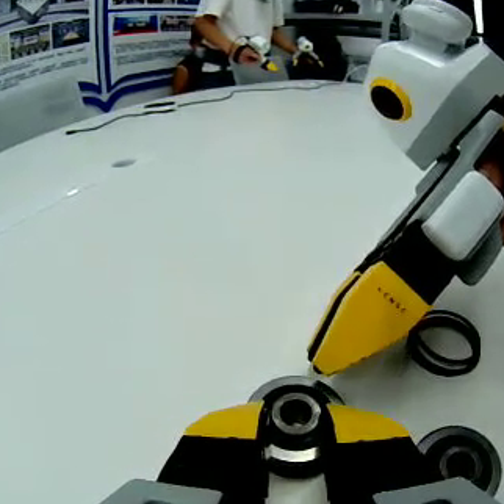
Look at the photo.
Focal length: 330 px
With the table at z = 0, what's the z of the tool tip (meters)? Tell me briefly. The tips are 0.028 m up.
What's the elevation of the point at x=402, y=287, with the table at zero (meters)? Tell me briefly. Its height is 0.062 m.
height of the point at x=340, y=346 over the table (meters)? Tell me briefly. It's 0.040 m up.
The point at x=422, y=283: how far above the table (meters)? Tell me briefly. It's 0.063 m up.
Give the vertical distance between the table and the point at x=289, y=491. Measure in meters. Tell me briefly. It's 0.000 m up.
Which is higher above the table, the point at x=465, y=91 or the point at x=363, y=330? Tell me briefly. It's the point at x=465, y=91.
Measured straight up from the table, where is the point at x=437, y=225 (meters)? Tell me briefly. It's 0.087 m up.
